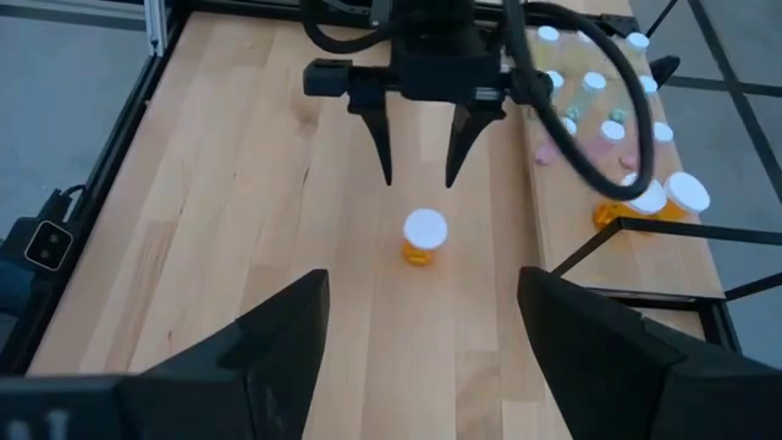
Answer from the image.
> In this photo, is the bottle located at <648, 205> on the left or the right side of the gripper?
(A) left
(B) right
B
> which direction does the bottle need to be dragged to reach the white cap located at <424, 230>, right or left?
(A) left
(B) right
A
